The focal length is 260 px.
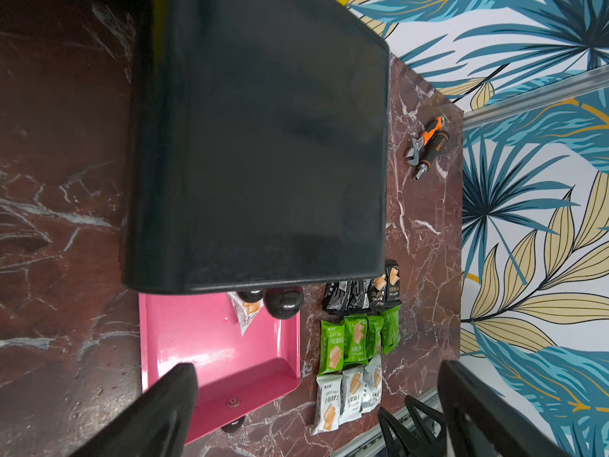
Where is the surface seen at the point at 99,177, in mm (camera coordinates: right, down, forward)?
(-196, -46, 255)

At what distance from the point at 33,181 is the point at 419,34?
615 millimetres

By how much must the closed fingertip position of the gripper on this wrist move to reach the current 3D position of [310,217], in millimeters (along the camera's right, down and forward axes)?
(-1, -57, 78)

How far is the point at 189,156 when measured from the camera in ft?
0.448

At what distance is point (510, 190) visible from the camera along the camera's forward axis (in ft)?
2.235

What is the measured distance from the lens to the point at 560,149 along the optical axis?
0.599 m

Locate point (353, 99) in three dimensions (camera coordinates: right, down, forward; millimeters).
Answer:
(39, -94, 197)

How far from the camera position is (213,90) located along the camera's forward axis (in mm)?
143

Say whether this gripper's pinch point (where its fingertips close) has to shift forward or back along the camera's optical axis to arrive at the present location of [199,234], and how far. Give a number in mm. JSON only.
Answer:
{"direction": "forward", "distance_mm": 43}

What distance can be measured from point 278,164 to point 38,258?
0.765ft

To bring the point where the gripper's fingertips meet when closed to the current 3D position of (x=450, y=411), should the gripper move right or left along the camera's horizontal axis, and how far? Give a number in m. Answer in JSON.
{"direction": "right", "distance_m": 0.046}

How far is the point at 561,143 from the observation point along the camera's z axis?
1.959ft

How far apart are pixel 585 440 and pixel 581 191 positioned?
52.4 centimetres

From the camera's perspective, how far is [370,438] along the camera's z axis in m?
0.485

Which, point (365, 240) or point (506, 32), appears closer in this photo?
point (365, 240)

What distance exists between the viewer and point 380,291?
0.462 meters

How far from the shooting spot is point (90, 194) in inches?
9.90

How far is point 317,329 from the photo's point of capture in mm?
411

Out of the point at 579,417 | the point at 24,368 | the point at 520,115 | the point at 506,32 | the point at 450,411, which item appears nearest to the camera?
the point at 450,411

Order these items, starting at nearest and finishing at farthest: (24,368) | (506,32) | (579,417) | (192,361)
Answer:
(24,368), (192,361), (506,32), (579,417)

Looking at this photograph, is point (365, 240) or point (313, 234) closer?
point (313, 234)

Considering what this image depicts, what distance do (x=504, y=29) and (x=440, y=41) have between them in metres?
0.110

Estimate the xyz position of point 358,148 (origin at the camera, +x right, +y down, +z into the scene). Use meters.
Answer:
(0.043, -0.059, 0.200)

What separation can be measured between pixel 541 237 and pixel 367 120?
0.698m

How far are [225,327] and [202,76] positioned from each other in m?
0.264

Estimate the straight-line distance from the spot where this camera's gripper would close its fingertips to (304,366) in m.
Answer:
0.336

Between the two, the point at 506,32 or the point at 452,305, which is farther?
the point at 452,305
